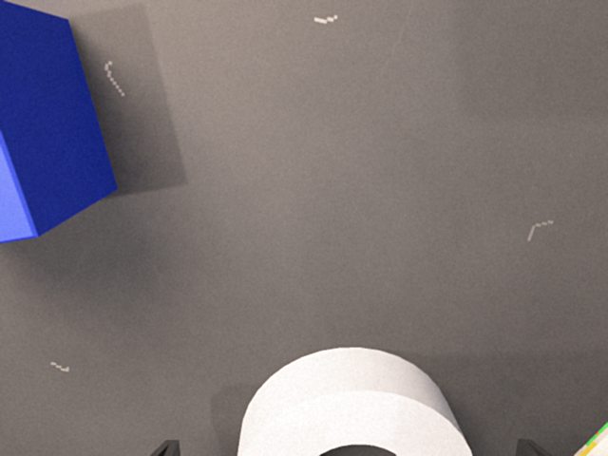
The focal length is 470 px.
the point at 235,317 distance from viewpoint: 5 in
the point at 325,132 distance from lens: 4 in
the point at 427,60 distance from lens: 4 in
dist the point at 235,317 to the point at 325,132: 2 in
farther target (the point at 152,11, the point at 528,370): the point at 528,370
